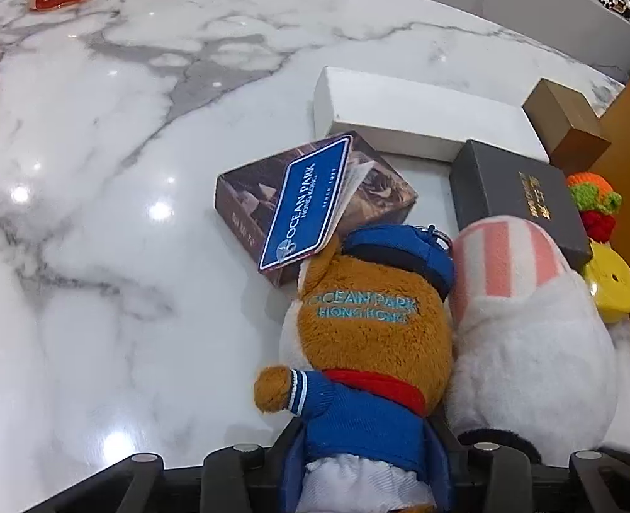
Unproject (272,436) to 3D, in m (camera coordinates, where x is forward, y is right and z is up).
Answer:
(0.166, -0.017, -0.068)

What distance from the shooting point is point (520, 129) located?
28.7 cm

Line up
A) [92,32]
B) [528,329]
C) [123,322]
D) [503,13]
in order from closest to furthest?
[528,329] → [123,322] → [92,32] → [503,13]

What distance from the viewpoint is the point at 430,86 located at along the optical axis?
28.5cm

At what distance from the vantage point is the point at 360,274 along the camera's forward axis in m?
0.138

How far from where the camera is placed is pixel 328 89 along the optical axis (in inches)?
10.20

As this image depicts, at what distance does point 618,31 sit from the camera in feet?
4.181

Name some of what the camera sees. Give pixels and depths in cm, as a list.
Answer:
- picture box (255, 195): 20.5 cm
- marble table (52, 209): 20.1 cm
- brown Ocean Park plush (367, 336): 12.3 cm

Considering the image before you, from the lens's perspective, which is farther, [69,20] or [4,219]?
[69,20]

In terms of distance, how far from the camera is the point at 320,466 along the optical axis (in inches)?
4.23

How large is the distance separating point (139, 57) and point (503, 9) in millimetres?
1505

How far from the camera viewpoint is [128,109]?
0.818ft

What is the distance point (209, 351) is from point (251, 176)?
0.081 meters

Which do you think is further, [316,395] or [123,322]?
[123,322]

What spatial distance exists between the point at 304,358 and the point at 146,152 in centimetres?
16.3

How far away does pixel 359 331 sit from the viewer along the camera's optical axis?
124 mm

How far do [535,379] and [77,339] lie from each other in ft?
0.564

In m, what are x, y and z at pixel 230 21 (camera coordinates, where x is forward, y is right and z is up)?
(0.330, -0.071, 0.187)
